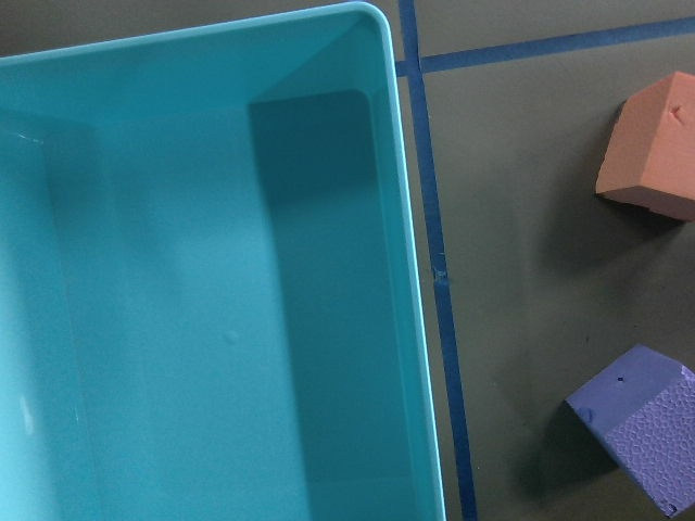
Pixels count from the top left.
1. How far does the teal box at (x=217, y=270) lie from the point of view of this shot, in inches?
13.2
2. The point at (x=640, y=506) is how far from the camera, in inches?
13.2
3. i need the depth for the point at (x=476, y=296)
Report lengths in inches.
13.0
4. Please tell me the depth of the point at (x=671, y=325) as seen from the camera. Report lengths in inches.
12.7
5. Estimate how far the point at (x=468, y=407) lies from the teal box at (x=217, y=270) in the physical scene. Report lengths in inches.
7.5
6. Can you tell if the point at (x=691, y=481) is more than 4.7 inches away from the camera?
Yes.
